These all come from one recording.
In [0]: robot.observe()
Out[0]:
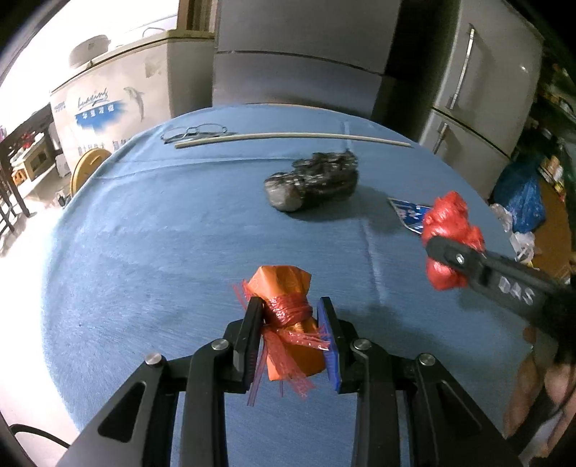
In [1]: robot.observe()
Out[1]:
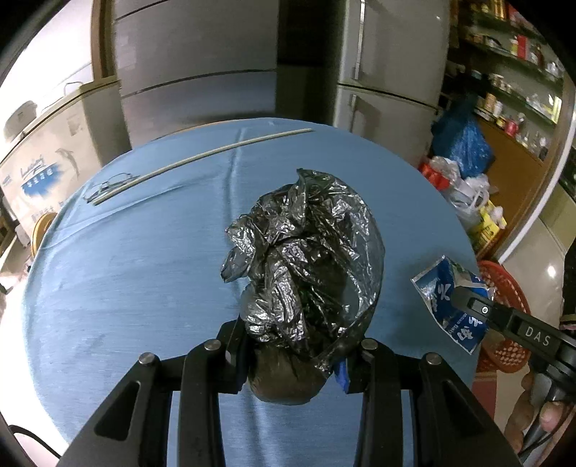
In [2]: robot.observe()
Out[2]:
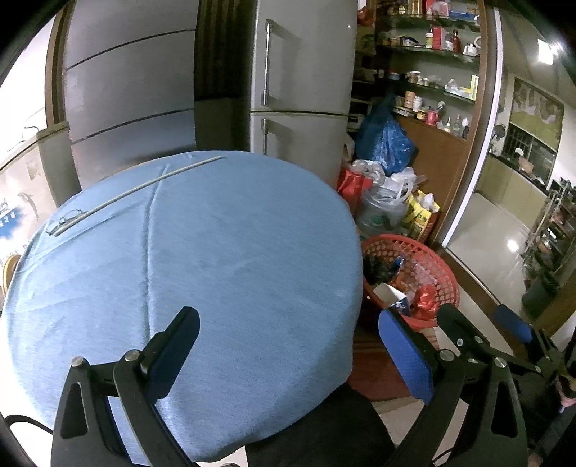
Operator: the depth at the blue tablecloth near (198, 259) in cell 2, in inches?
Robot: 11.9 in
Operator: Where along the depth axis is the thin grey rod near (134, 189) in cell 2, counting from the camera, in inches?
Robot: 18.5 in
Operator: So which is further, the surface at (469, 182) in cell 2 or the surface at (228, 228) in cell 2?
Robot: The surface at (469, 182) in cell 2
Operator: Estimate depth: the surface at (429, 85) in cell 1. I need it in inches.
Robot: 24.3 in
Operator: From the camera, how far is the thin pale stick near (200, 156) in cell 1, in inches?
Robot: 16.6 in
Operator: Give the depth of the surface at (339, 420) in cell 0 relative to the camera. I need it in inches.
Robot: 4.7 in
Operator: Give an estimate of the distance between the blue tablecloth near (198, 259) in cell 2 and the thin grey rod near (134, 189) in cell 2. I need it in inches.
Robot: 14.3 in
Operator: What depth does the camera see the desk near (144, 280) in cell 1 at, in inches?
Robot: 8.6 in
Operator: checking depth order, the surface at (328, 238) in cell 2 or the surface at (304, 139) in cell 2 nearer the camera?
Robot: The surface at (328, 238) in cell 2
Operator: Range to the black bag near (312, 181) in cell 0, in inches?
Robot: 8.4 in
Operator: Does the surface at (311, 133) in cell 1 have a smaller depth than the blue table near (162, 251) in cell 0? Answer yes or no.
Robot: No
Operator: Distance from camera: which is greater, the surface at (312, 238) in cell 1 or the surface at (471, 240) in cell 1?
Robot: The surface at (471, 240) in cell 1
